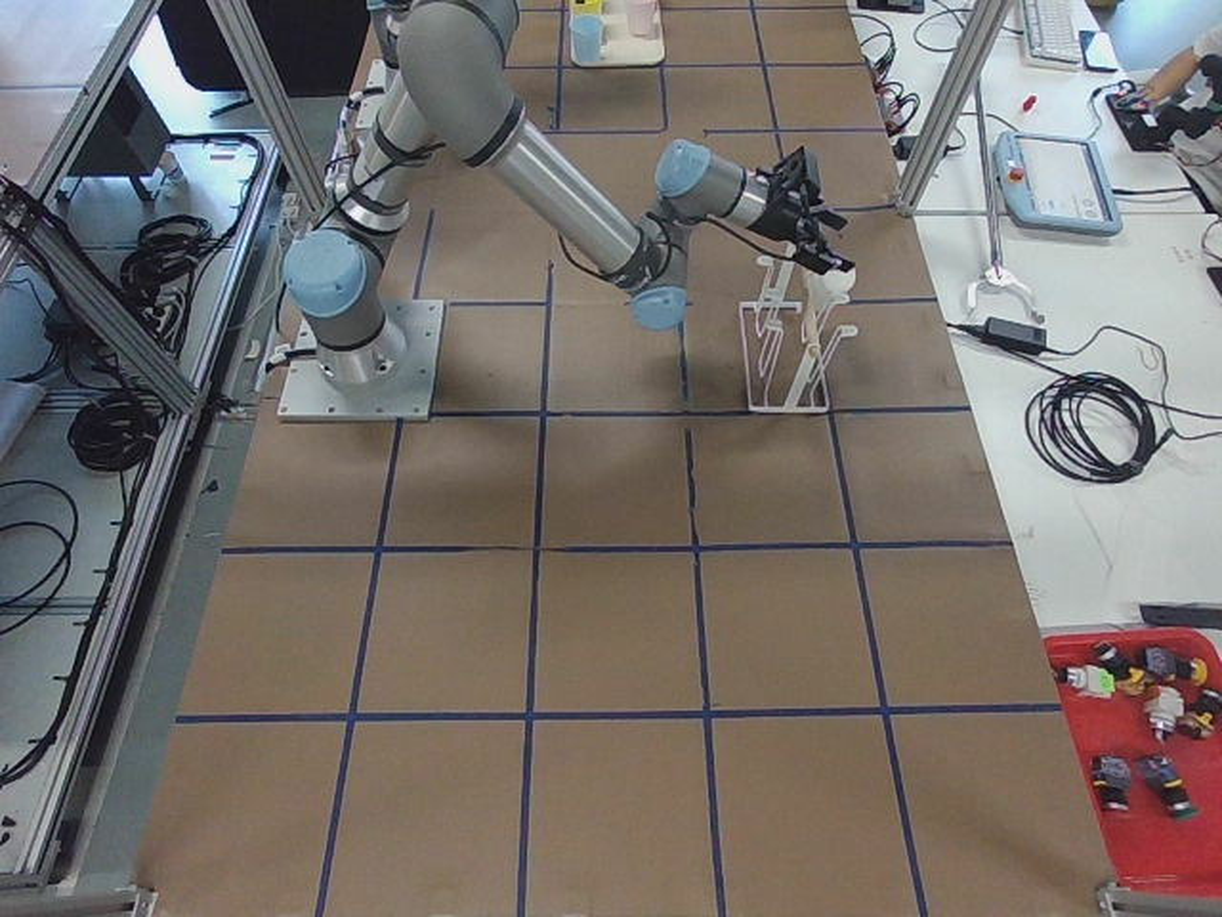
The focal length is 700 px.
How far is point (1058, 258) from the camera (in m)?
1.45
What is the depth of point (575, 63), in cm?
164.2
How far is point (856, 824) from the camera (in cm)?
87.6
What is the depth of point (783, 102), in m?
1.58
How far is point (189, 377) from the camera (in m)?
2.01
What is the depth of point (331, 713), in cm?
94.8
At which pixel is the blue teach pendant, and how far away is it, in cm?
(1039, 180), 151.9 cm
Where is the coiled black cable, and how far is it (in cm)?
(1054, 426), 124.1 cm
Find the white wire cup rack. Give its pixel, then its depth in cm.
(783, 371), 121.2 cm
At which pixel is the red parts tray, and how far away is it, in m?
(1144, 703), 0.998 m
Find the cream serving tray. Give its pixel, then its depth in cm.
(623, 46), 168.7 cm
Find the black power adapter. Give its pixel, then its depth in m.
(1012, 333), 1.325 m
